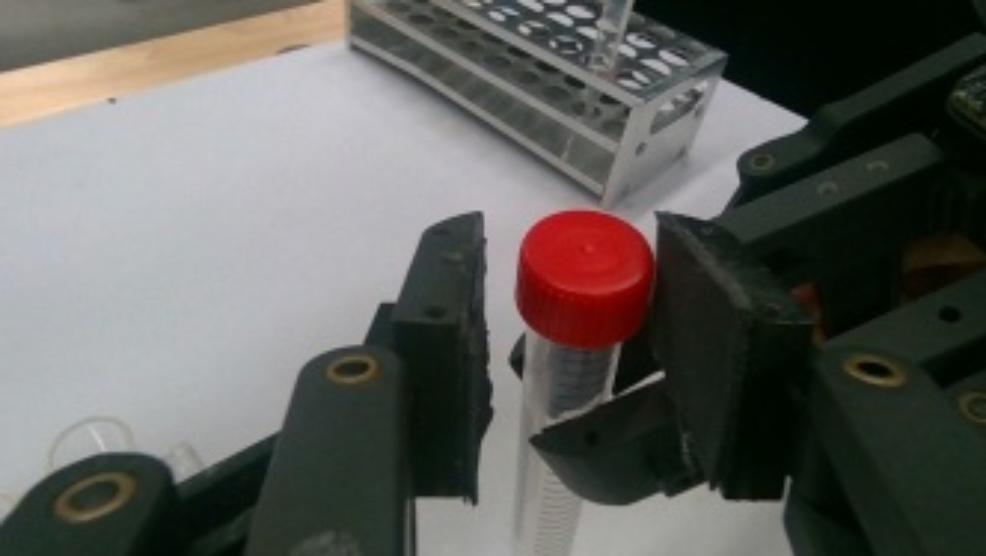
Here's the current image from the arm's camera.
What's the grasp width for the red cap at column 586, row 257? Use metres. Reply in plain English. My estimate is 0.022 m.
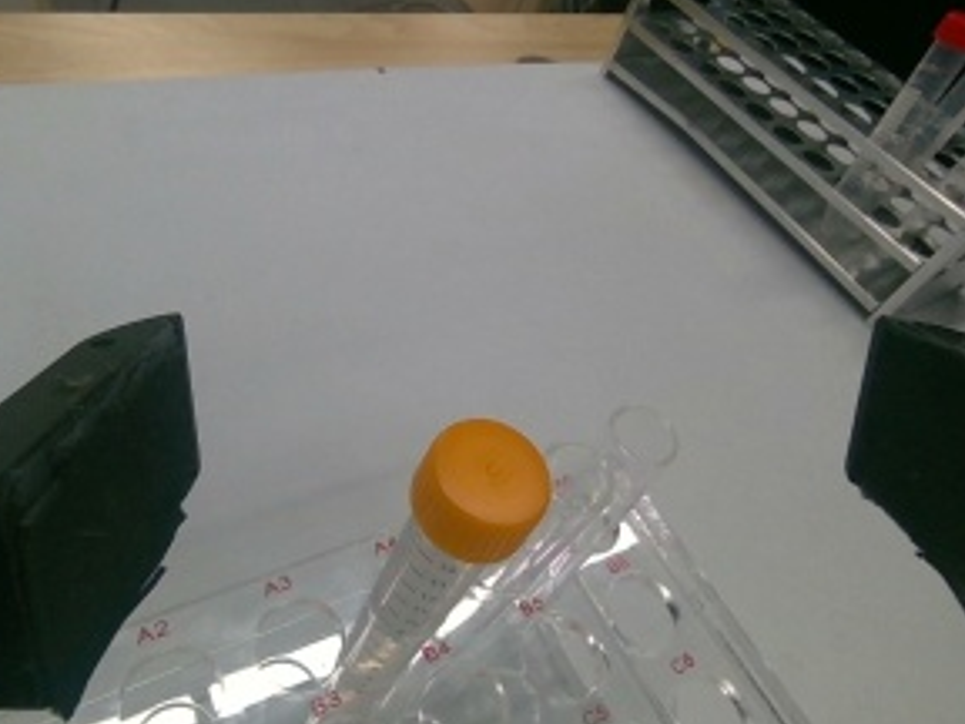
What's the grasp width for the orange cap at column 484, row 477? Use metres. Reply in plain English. My estimate is 0.019 m.
